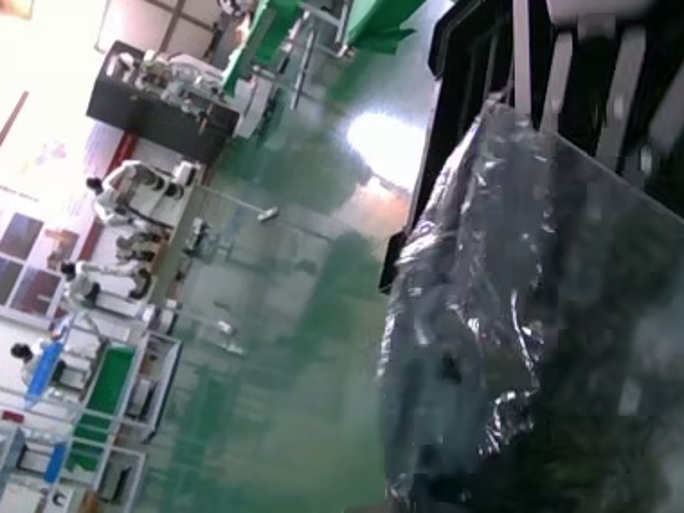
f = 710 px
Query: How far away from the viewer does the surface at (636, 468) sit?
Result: 0.5ft
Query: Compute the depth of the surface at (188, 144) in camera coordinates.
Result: 25.8ft
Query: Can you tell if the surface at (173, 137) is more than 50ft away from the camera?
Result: No
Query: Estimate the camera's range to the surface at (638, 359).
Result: 0.5ft
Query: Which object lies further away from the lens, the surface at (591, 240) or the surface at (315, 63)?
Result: The surface at (315, 63)
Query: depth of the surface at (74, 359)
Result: 21.1ft
